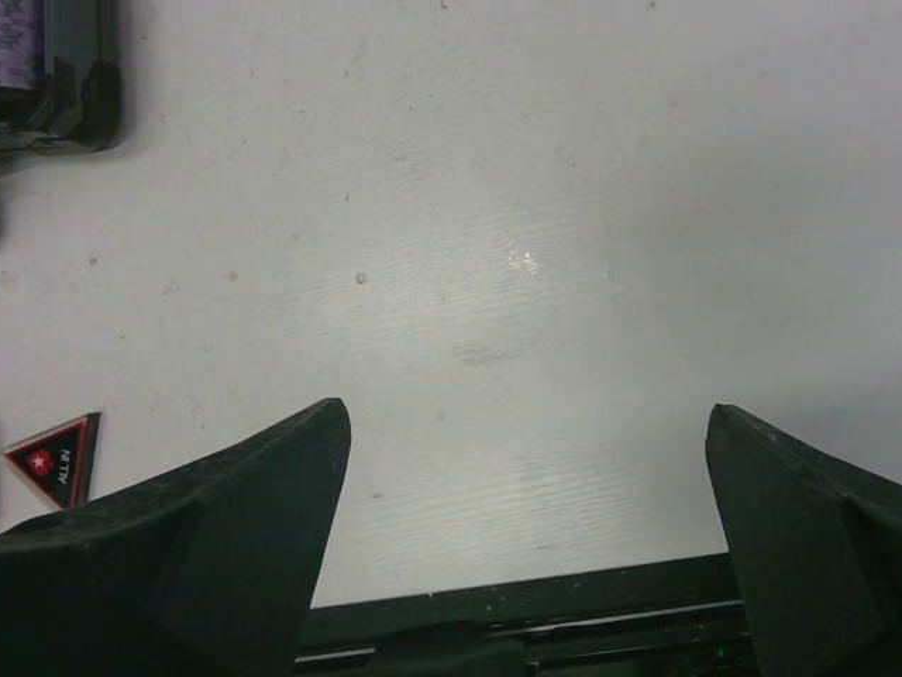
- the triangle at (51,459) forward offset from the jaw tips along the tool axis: 95 mm
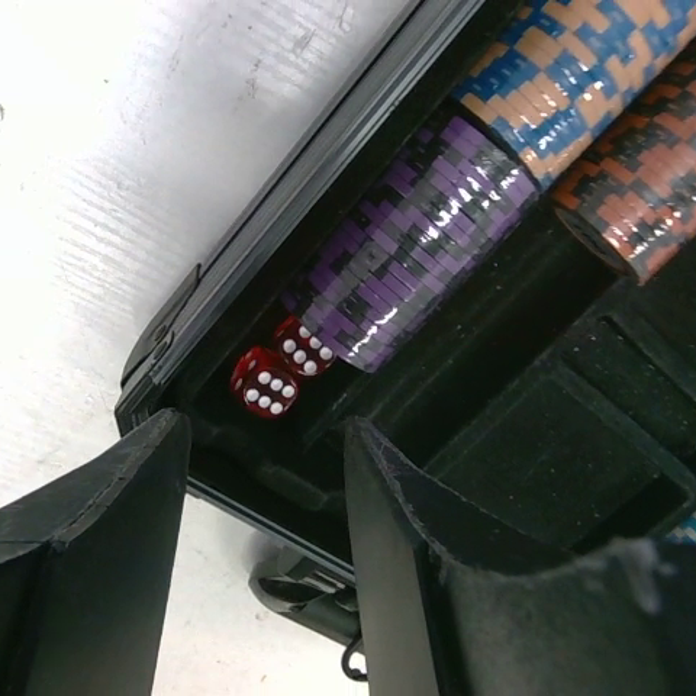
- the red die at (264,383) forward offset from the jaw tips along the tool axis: 38 mm
